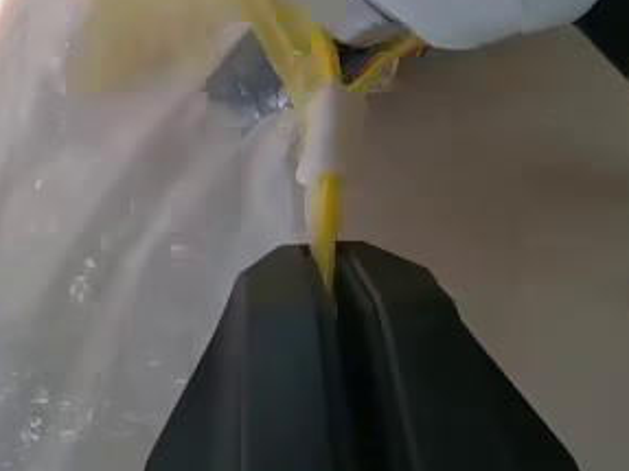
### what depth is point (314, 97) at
Roughly 10.7 cm from the viewpoint.

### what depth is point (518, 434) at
Roughly 6.9 cm from the viewpoint.

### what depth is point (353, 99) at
Roughly 11.2 cm from the viewpoint.

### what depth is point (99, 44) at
Roughly 19.5 cm from the viewpoint.

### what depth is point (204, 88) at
Roughly 17.6 cm from the viewpoint.

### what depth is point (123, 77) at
Roughly 19.1 cm from the viewpoint.

